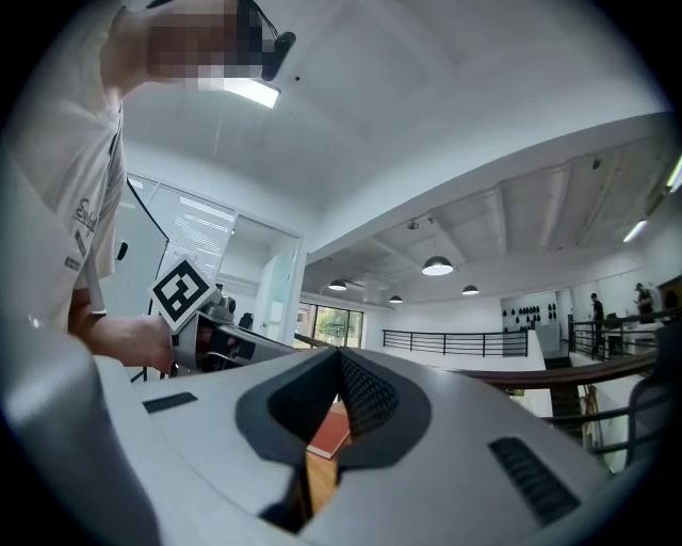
What's the camera's distance to the point at x=357, y=314, in meters? Reply in plain English. Its depth is about 7.05 m.
Depth-wise, which is further back, the point at x=339, y=270 or the point at x=424, y=141? Reply in plain English. The point at x=339, y=270 is farther.
please estimate depth for the point at x=318, y=334
[meters] Reply in plain English. 5.87 m.
closer to camera: the point at x=375, y=269 or the point at x=285, y=202? Reply in plain English. The point at x=285, y=202 is nearer the lens.
If I'm looking through this camera, how far away is the point at x=233, y=155, in meters? Reply in plain English. 1.82 m.
